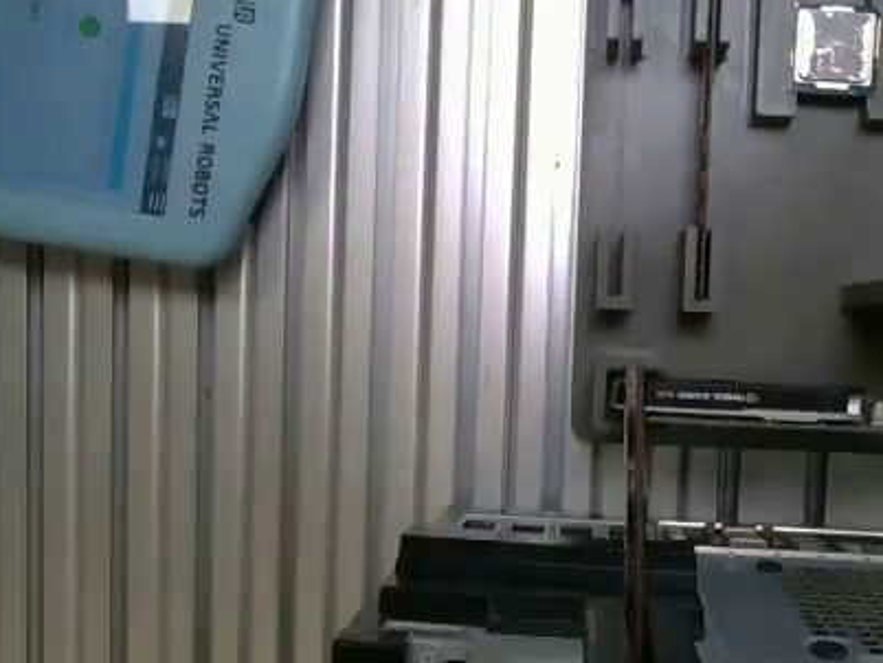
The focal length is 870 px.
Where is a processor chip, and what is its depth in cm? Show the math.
Position in the image: (837, 36)
Edges: (831, 94), (839, 4)
Size in pixels = √((839 − 831)² + (94 − 4)²) = 90 px
Actual size ≈ 3.7 cm
Depth = focal length × actual size / size in pixels = 870 × 3.7 / 90 = 35.8 cm
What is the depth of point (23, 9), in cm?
35.7
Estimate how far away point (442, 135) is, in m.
0.385
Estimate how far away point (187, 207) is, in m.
0.356
